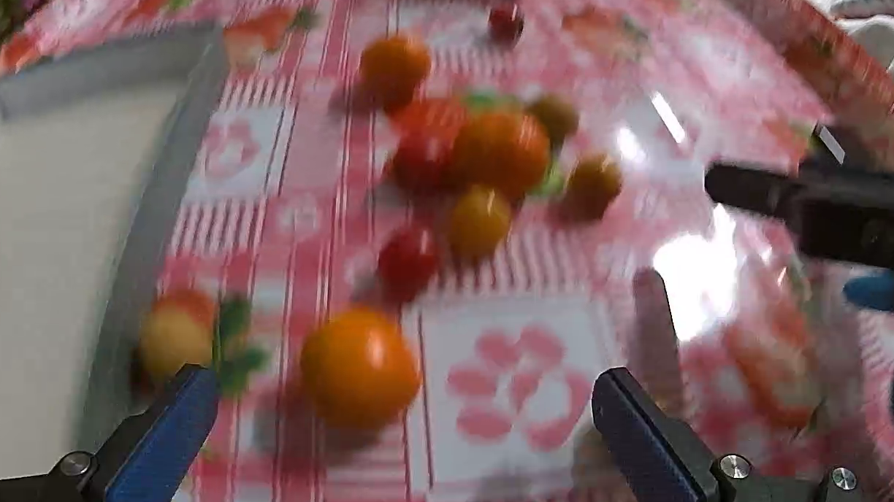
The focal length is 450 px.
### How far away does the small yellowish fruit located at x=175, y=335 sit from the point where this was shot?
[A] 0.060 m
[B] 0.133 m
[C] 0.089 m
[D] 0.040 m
B

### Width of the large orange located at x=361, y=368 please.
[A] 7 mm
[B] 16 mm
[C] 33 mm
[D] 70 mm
C

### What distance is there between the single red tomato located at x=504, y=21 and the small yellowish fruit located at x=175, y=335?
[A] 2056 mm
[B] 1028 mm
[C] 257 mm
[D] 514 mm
C

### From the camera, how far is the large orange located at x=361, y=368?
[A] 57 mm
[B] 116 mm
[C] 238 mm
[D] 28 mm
B

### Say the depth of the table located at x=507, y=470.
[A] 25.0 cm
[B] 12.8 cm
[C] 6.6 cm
B

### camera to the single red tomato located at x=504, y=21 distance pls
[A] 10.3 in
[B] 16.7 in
A

